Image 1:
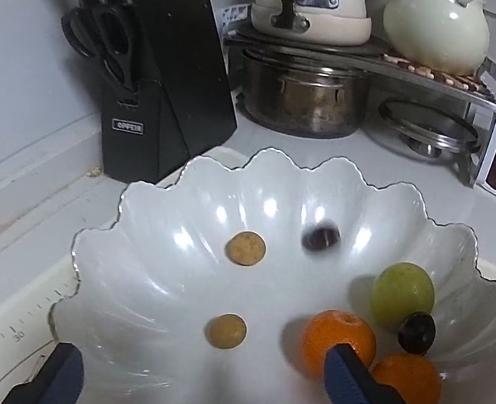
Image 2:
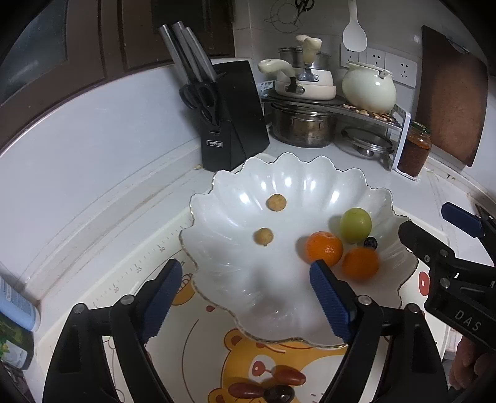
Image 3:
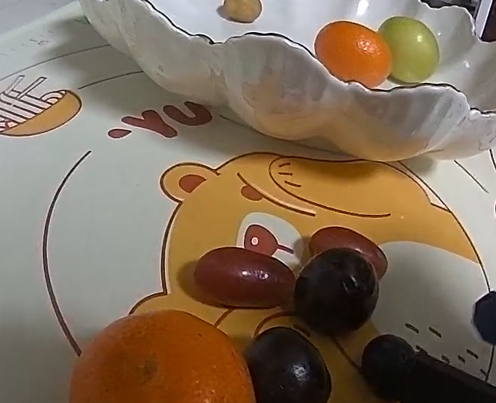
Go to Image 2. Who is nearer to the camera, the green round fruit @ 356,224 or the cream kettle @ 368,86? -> The green round fruit
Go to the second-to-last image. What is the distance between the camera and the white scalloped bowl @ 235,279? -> About 21.0 cm
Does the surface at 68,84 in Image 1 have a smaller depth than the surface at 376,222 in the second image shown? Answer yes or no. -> No
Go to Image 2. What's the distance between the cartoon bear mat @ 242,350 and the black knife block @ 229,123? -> About 34.9 cm
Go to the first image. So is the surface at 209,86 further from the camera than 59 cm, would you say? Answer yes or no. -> No
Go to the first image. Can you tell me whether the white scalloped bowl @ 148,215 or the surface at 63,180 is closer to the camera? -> The white scalloped bowl @ 148,215
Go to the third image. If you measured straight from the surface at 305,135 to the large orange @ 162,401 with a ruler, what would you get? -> About 13.8 cm
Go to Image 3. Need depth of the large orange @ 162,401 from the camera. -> About 8.5 cm
